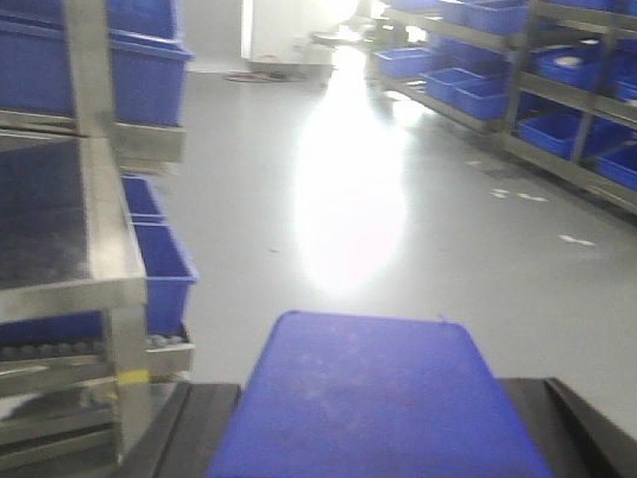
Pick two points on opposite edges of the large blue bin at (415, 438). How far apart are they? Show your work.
Physical size ≈ 4.2 cm
Opposite edges: (222, 438), (529, 438)
Size in the image = 529 − 222 = 307 px
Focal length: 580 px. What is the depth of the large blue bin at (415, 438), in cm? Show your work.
Depth = focal length × physical size / size in the image = 580 × 4.2 / 307 = 7.9 cm
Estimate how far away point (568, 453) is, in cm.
9.7
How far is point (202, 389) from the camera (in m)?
0.110
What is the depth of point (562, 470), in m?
0.093
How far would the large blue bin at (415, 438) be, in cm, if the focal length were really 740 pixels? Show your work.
Depth = focal length × physical size / size in the image = 740 × 4.2 / 307 = 10.1 cm
